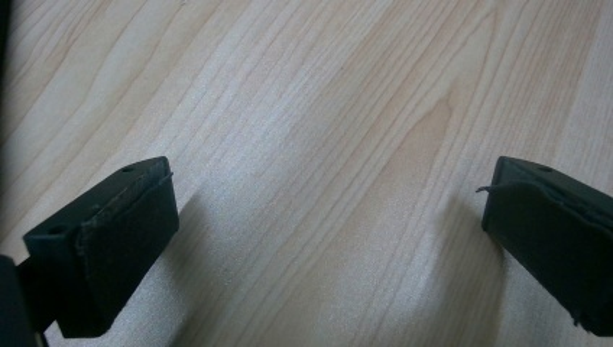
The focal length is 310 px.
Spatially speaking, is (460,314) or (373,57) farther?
(373,57)

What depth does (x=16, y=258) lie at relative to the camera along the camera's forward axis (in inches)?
3.57

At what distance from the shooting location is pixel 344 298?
88mm

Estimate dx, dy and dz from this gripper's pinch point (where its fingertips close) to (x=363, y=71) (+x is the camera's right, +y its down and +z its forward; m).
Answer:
(0.012, -0.041, 0.007)

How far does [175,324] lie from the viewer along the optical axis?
0.281 feet

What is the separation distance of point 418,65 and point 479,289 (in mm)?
81

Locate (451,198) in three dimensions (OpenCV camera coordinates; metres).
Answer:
(0.046, 0.008, 0.100)

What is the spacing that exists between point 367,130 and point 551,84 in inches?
2.89

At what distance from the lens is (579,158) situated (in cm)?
10.6

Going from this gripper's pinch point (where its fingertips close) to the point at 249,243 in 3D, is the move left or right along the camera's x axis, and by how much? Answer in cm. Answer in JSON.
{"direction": "left", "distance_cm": 2.7}

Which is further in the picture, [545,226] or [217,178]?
[217,178]

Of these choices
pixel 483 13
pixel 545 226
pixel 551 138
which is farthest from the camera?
pixel 483 13

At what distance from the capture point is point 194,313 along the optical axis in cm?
8.7

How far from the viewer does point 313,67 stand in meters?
0.12

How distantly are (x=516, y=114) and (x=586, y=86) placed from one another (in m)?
0.03

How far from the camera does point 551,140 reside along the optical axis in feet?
0.35

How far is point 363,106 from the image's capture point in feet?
0.37

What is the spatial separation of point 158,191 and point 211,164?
0.102 feet

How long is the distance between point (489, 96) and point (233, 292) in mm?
111

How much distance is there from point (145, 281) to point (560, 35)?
0.18 metres

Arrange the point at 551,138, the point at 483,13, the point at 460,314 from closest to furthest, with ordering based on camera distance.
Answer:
the point at 460,314 < the point at 551,138 < the point at 483,13

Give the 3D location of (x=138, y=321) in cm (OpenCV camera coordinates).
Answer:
(-4.7, 4.1, 8.6)

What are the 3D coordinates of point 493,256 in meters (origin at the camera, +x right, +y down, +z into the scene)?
(0.056, 0.025, 0.093)

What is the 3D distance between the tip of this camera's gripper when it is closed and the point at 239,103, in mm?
44

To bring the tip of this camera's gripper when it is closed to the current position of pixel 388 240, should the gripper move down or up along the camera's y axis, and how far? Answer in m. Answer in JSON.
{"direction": "down", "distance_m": 0.018}

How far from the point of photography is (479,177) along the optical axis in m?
0.10
